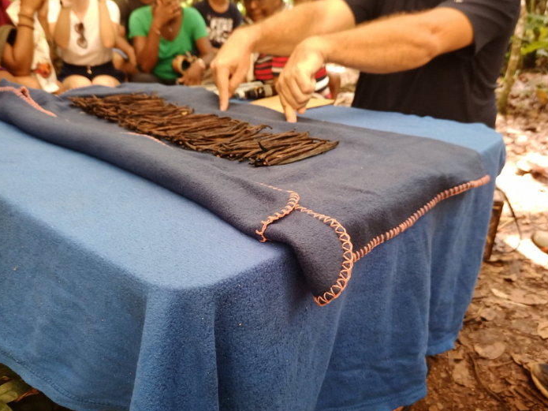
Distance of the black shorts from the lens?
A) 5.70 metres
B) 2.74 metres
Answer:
B)
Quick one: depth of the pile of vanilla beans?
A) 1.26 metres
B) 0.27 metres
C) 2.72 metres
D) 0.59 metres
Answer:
A)
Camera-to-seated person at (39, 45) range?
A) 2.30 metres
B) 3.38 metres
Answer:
A)
